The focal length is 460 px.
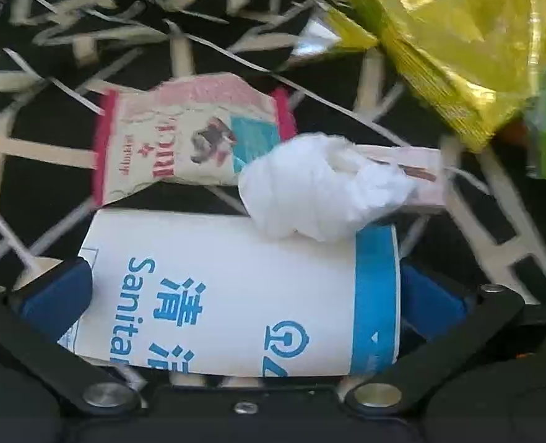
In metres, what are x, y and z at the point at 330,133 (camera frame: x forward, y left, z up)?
(0.198, -0.025, 0.038)

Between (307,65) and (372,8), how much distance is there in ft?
0.164

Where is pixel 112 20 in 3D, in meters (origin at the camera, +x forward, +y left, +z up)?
(0.250, 0.097, 0.120)

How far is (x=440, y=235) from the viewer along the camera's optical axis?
6.64 inches

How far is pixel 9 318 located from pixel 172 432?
4.6 cm

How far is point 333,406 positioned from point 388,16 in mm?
203

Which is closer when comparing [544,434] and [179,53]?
[544,434]

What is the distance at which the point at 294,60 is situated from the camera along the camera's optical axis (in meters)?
0.217

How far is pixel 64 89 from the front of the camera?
0.218m

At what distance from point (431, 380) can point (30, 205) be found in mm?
177

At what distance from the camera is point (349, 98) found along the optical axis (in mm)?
210

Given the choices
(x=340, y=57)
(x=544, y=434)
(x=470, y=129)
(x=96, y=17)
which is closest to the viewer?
(x=544, y=434)

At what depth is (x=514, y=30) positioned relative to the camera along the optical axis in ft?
0.657

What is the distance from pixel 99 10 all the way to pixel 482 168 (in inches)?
9.49

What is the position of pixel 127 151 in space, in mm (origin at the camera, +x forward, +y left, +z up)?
(183, 60, 28)

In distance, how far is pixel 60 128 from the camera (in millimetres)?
205

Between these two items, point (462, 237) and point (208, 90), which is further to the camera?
point (208, 90)

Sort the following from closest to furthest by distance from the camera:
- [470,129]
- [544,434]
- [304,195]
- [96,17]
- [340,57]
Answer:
[544,434] → [304,195] → [470,129] → [340,57] → [96,17]

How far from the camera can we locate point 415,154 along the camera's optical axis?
18.1 centimetres

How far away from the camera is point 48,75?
215 millimetres

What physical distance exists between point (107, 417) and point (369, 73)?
7.95 inches

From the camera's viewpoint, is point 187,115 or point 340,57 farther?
point 340,57

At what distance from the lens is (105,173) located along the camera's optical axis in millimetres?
181
